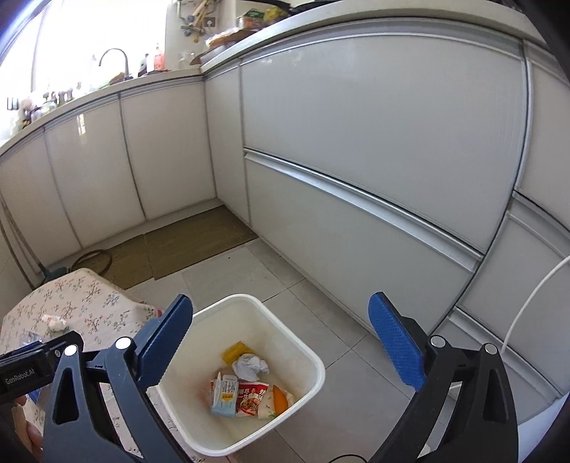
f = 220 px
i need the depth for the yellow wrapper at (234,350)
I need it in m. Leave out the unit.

0.422

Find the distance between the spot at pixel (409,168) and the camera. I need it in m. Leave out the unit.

0.286

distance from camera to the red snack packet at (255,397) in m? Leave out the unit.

0.377

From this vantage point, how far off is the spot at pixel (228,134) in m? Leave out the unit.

0.763

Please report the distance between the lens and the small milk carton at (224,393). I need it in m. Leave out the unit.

0.373

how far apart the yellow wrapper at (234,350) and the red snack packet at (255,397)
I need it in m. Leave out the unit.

0.119

